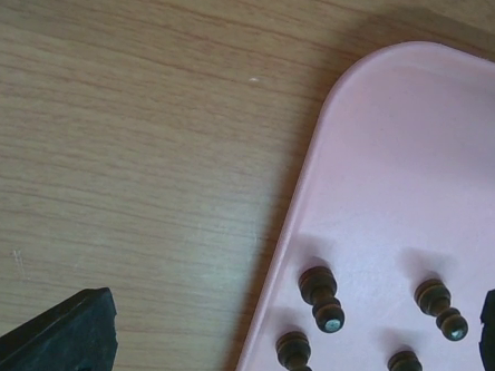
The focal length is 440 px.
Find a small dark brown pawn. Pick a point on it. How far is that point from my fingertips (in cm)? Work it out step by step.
Where the fingertips would meet: at (299, 316), depth ≈ 9.5 cm
Small dark brown pawn: at (432, 296), depth ≈ 19.4 cm
Ahead = object depth - fingertip depth = 19.4 - 9.5 = 9.9 cm
Right of the fingertips ≈ 6.0 cm
Down from the fingertips ≈ 2.7 cm
Straight-line distance = √(ahead² + right² + down²) = √(9.9² + 6.0² + 2.7²) = 11.9 cm
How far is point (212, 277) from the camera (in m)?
0.182
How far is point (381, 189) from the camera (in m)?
0.179
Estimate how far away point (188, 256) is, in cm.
17.6
